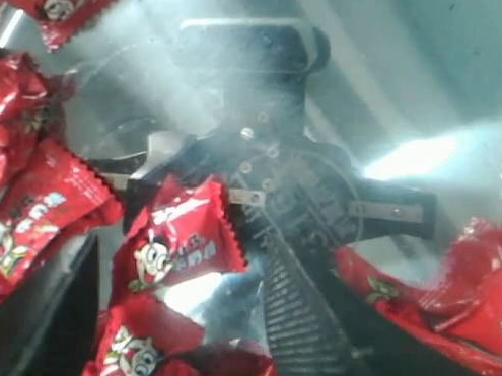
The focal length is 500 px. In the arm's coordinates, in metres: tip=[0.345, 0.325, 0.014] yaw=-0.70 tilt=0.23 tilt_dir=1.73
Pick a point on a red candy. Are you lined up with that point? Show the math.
Red candy: pixel (178, 249)
Where the gripper would land: (191, 251)
Gap right in the image ~ -0.003 m
Gap up in the image ~ 0.000 m
Image right, in the arm's axes = (cos(yaw), sin(yaw)) = (cos(-0.70), sin(-0.70)) = (0.765, -0.644)
Image up, in the arm's axes = (-sin(yaw), cos(yaw)) = (0.644, 0.765)
Move = gap right * image right + gap up * image up = -0.003 * (0.765, -0.644) + 0.000 * (0.644, 0.765) = (-0.002, 0.002) m
Target = tip + move = (0.345, 0.325) + (-0.002, 0.002) = (0.343, 0.327) m
Length of the move = sqrt((-0.002)**2 + 0.002**2) = 0.003 m
Lined up (within 0.02 m)? 0.003 < 0.02, so yes
